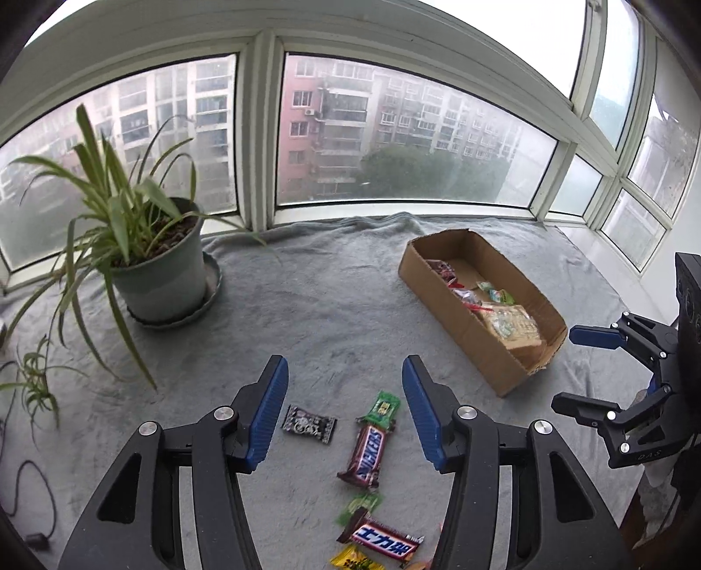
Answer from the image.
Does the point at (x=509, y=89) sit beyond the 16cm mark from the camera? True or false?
true
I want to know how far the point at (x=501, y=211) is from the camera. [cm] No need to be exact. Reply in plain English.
Measured from the camera, the point at (x=501, y=211) is 69cm away.
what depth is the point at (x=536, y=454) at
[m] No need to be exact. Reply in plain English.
The range from the camera to the point at (x=536, y=454) is 0.05m.
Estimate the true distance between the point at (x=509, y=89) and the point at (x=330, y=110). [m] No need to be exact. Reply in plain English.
The distance from the point at (x=509, y=89) to the point at (x=330, y=110) is 0.37m.
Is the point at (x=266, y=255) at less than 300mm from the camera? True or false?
false
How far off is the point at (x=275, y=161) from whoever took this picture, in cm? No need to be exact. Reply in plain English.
The camera is separated from the point at (x=275, y=161) by 40cm.
